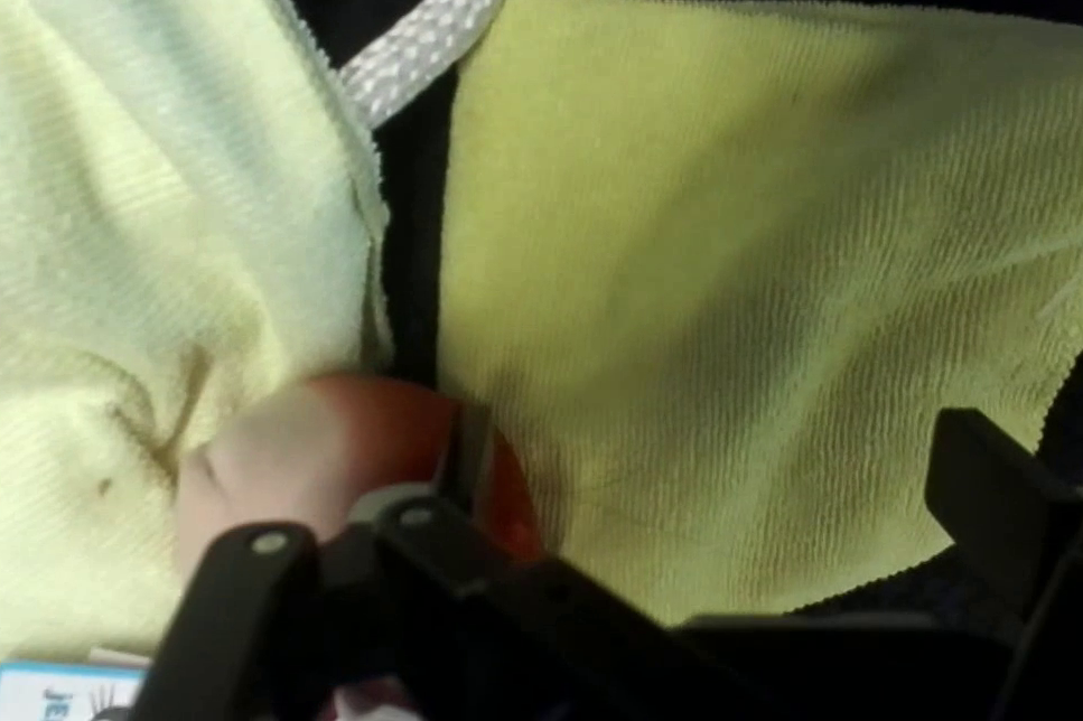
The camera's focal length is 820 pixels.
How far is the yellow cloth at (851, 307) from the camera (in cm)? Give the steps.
Physical size ≈ 14.7 cm
Edge pixels: (834, 593), (870, 8)
Apparent size = √((870 − 834)² + (593 − 8)²) = 586 px
Depth = focal length × physical size ÷ apparent size = 820 × 14.7 ÷ 586 = 20.6 cm
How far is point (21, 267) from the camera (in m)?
0.151
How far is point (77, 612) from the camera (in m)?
0.195
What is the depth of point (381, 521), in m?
0.113
